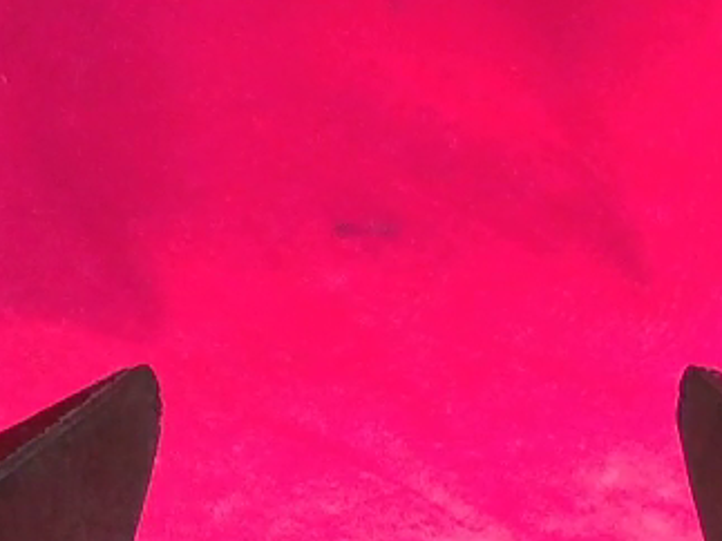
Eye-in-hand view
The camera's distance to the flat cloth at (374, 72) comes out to 14 centimetres.
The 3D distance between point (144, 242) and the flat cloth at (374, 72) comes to 5 centimetres.
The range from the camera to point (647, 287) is 16 centimetres.
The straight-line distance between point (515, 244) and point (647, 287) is 3 centimetres.
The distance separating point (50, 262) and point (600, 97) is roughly 10 centimetres.
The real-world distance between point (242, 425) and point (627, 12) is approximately 10 centimetres.
